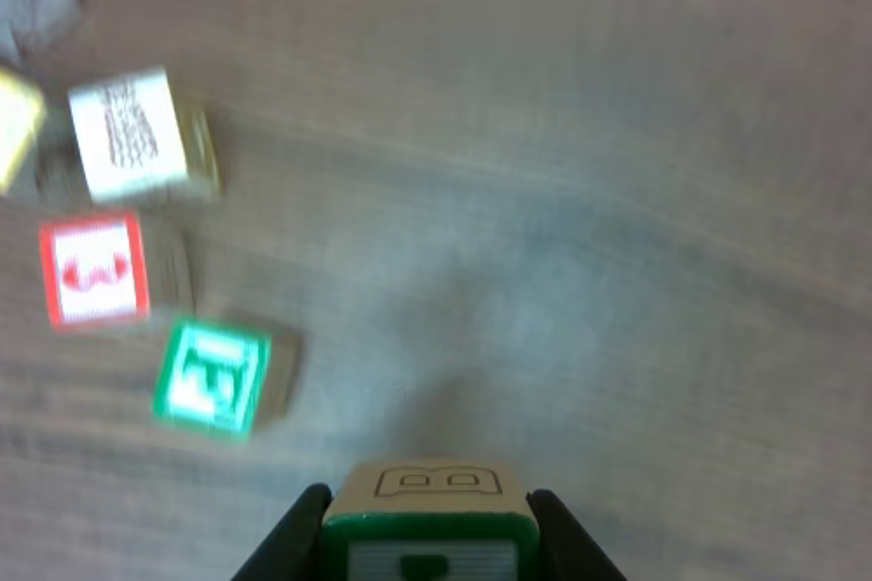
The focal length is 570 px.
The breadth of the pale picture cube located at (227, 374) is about 42 millimetres.
